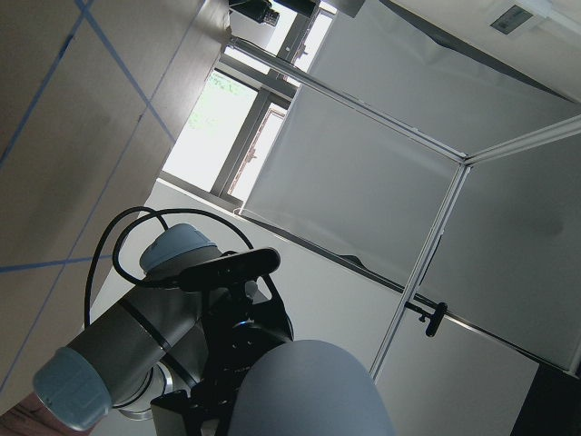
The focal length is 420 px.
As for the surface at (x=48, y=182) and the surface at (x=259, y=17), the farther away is the surface at (x=259, y=17).
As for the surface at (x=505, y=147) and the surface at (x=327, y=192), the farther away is the surface at (x=327, y=192).
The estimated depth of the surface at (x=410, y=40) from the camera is 9.1 ft.
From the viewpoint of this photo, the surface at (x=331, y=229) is 8.7 ft away.
